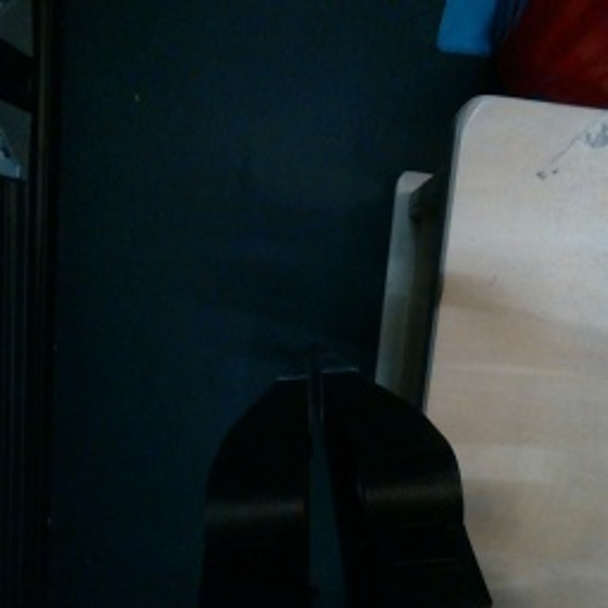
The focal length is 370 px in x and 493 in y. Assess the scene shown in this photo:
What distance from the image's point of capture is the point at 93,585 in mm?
256

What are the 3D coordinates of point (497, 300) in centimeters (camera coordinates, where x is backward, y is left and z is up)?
(-11.2, -5.9, 0.1)

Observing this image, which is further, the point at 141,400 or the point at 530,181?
the point at 141,400

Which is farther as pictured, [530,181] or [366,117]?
[366,117]

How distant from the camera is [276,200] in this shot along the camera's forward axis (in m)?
0.221

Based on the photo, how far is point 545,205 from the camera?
0.355 feet

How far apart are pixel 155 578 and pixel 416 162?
0.868 feet

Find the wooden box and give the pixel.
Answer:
(511, 286)

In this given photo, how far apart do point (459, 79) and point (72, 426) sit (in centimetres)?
29.1

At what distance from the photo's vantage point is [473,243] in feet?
0.364

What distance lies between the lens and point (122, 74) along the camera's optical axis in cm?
21.9

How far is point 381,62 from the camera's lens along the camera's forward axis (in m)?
0.210

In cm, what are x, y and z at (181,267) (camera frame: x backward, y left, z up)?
(-22.8, 7.5, 1.8)

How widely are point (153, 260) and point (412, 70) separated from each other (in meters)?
0.175

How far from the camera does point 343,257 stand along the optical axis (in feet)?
0.729

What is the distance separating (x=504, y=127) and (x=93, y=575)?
1.016 ft

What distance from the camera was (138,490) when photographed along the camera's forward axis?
246 mm
